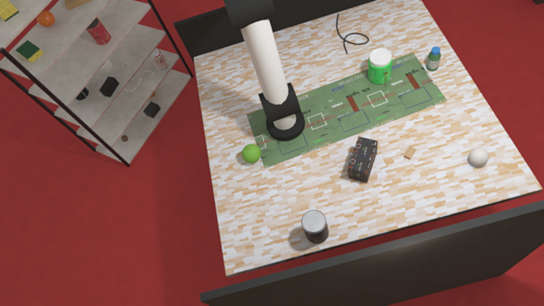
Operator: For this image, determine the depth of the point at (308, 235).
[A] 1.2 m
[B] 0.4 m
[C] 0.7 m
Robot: A
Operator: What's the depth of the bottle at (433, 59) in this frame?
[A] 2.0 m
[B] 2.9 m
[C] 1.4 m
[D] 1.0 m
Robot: C
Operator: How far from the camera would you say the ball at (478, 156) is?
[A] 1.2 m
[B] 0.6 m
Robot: A
